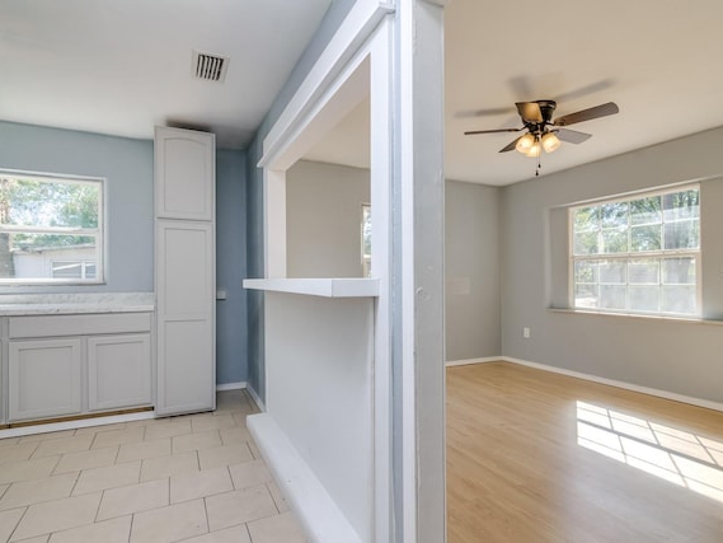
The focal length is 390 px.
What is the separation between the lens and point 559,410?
134 inches

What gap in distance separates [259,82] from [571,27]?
1892 millimetres

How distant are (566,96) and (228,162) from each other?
312cm

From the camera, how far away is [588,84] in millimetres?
2608

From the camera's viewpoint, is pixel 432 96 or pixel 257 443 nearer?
pixel 432 96

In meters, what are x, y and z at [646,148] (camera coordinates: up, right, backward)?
(1.25, 2.90, -3.91)

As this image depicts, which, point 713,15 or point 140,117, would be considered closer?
point 713,15

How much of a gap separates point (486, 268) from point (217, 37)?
4.43 metres

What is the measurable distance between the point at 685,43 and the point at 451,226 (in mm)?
3251

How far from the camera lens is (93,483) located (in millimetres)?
2147

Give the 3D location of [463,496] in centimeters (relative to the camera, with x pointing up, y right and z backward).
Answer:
(-119, 54, -204)

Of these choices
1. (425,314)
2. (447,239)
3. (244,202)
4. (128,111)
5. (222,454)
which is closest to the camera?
(425,314)

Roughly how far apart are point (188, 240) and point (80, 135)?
1.41 metres

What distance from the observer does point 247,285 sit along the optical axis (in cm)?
274

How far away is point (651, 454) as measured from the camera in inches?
99.6

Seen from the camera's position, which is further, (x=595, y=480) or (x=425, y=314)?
(x=595, y=480)

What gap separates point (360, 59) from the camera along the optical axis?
152 centimetres

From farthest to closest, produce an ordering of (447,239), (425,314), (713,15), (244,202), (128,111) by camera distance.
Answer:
(447,239), (244,202), (128,111), (713,15), (425,314)

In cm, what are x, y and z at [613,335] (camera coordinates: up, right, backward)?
(-70, 277, -422)

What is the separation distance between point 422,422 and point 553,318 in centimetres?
437

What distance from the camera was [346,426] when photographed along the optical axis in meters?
1.60

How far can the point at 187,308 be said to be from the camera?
10.8 ft

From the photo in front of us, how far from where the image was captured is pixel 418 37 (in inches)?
46.0
